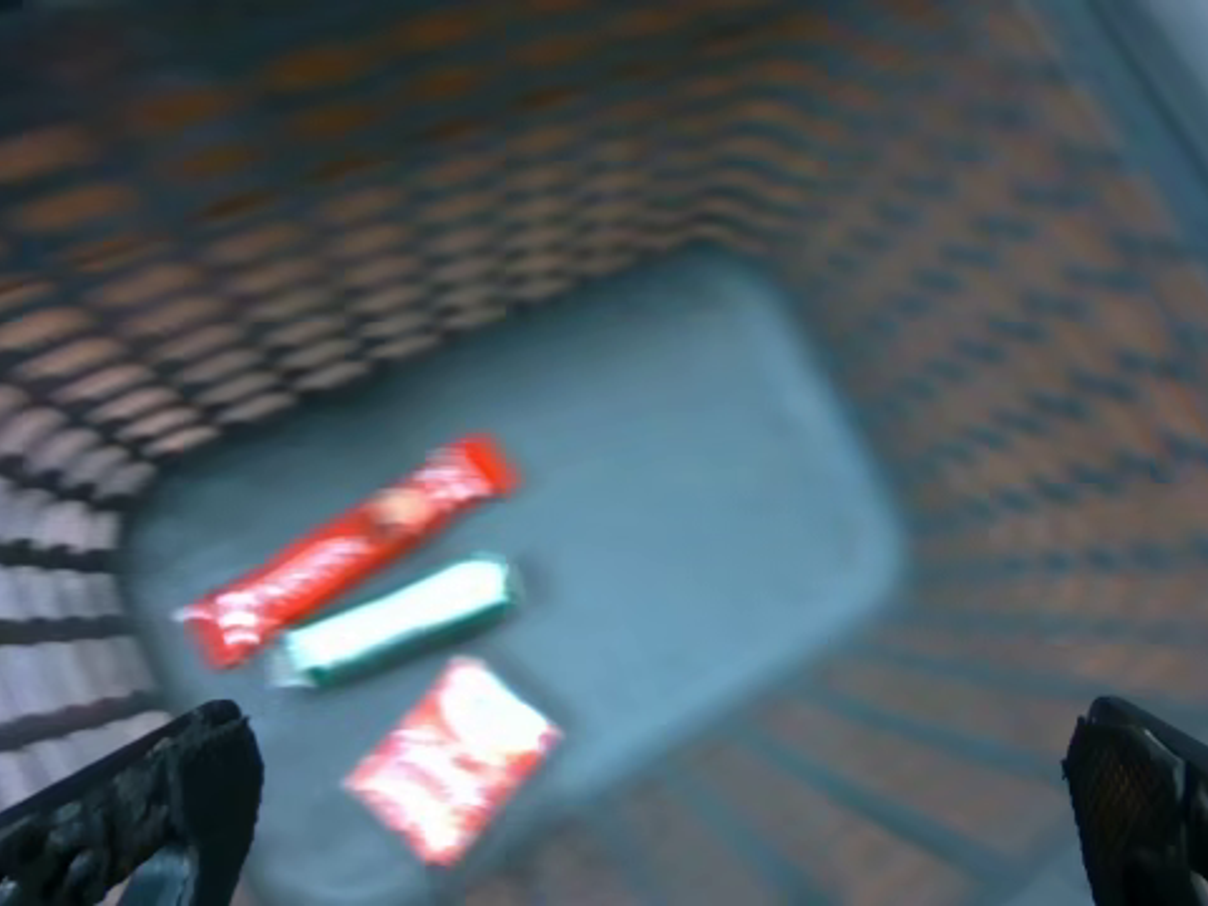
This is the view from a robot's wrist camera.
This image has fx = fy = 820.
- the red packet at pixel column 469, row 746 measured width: 8cm.
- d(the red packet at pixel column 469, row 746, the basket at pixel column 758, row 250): 28cm.
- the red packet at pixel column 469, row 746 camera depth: 36cm.
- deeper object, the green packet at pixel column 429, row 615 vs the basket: The basket.
